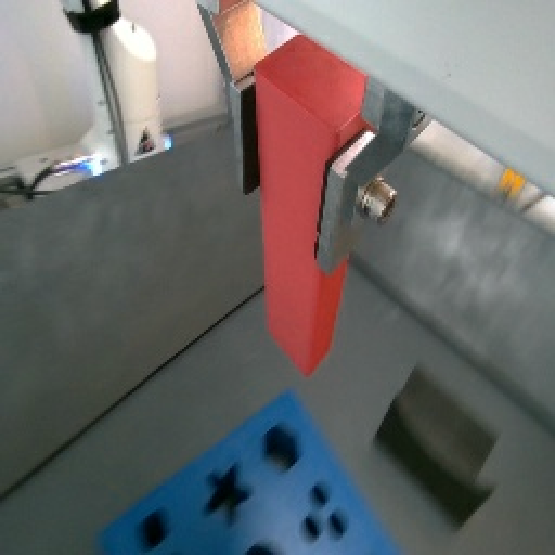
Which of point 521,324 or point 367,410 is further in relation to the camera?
point 521,324

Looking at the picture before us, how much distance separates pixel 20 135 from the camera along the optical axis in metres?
0.750

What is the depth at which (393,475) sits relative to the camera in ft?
1.404

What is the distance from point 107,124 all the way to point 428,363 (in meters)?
0.606

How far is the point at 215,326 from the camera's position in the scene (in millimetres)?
529

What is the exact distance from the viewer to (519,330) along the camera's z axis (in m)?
0.540

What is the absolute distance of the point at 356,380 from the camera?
1.668ft

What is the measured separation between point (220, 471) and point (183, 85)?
85.2 centimetres

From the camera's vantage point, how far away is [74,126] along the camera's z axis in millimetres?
820

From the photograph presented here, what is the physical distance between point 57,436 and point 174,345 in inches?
6.21

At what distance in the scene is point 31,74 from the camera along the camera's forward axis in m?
0.718

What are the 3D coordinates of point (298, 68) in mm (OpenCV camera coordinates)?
(10, -58, 123)

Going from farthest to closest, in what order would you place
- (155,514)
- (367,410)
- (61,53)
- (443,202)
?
(61,53) > (443,202) > (367,410) > (155,514)

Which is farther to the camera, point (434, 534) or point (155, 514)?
point (434, 534)

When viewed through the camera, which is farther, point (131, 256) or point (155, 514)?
point (131, 256)

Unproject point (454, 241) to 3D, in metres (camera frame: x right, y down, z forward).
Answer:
(0.326, -0.051, 0.601)

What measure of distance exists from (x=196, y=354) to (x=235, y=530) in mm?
212

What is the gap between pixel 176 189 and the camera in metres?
0.494

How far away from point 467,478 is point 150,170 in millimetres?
485

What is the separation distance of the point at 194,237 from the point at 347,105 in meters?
0.417

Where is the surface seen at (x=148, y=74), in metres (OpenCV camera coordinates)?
(-0.200, -0.251, 0.550)

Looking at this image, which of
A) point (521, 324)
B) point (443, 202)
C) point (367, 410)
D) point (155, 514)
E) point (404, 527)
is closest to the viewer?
point (155, 514)

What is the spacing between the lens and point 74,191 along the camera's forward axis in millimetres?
410
